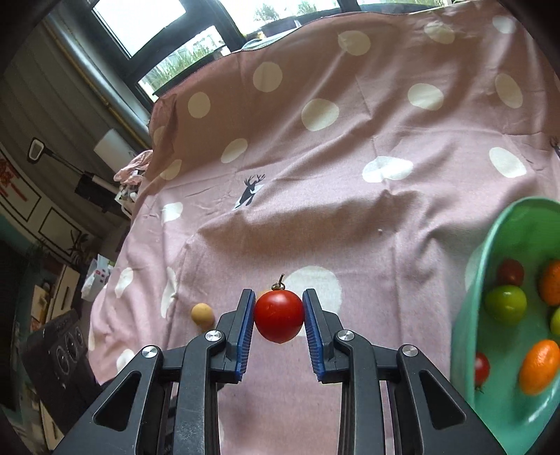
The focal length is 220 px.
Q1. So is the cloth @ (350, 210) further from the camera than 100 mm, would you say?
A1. Yes

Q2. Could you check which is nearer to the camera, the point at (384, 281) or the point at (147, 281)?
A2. The point at (384, 281)

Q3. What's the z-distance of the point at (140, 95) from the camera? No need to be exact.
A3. Roughly 854 mm

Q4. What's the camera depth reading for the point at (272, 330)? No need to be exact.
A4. Roughly 111 mm

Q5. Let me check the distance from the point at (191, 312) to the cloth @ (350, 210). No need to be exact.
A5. Roughly 205 mm

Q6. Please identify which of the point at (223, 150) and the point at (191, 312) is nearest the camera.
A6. The point at (191, 312)

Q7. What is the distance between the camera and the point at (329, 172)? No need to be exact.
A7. Roughly 265 mm

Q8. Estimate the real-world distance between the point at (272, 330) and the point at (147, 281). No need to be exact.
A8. Roughly 298 mm

